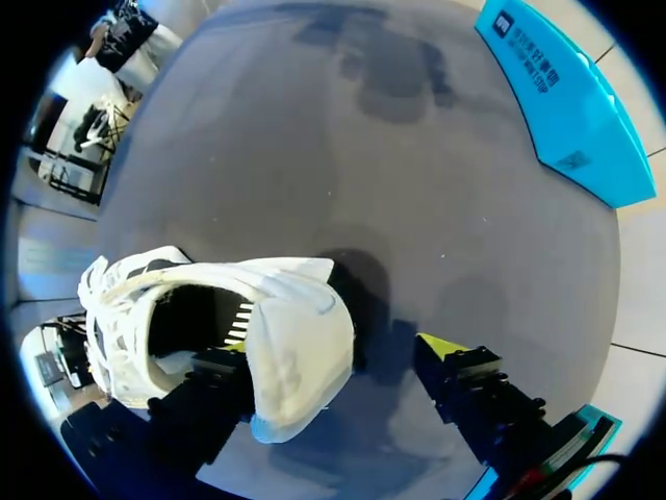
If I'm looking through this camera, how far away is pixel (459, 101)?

The camera sees pixel (459, 101) at a depth of 175 mm.

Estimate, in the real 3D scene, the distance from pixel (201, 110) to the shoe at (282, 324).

Between pixel (201, 110) and the shoe at (282, 324), the distance is 275 mm.

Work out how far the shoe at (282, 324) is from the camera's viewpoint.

The depth of the shoe at (282, 324) is 65 mm.

